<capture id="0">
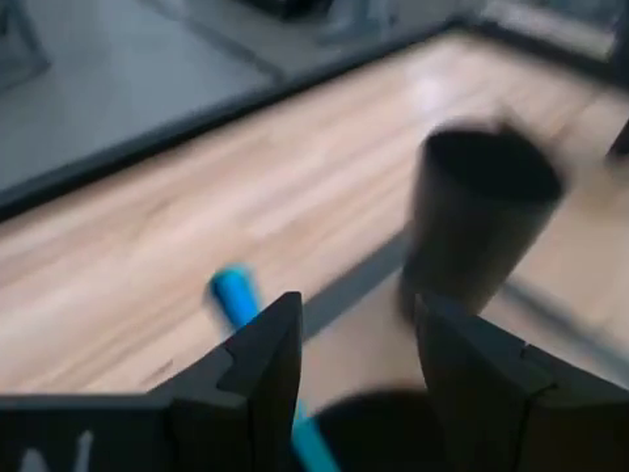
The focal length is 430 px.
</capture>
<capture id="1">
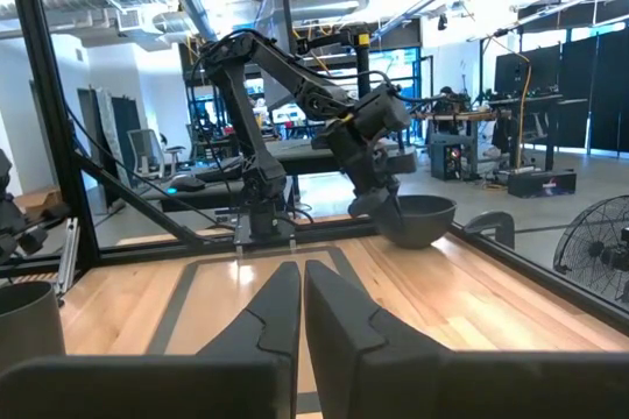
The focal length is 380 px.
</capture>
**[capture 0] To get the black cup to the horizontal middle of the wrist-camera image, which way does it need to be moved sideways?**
left

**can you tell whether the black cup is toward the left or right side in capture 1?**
left

